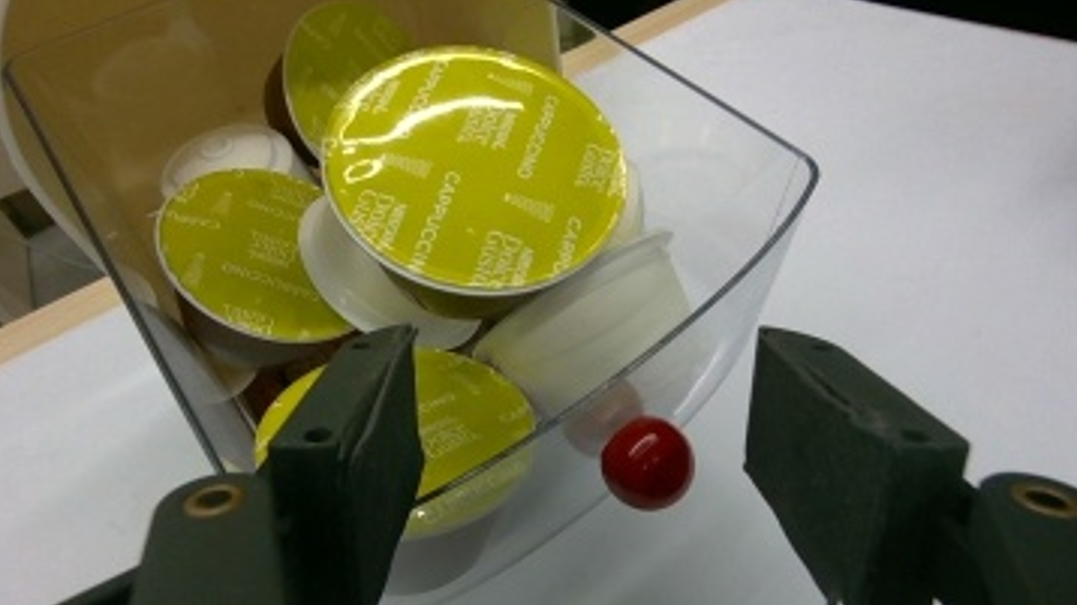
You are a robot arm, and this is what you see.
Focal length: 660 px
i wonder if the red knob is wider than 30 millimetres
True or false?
False.
